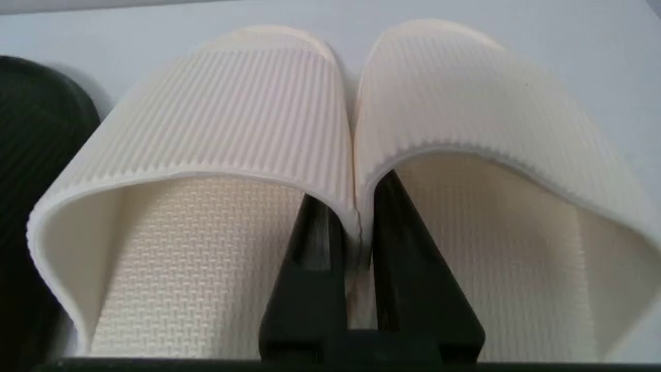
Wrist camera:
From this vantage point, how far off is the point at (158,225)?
0.14 meters.
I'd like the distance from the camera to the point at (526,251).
0.13 meters.
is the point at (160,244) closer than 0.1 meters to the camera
Nope.
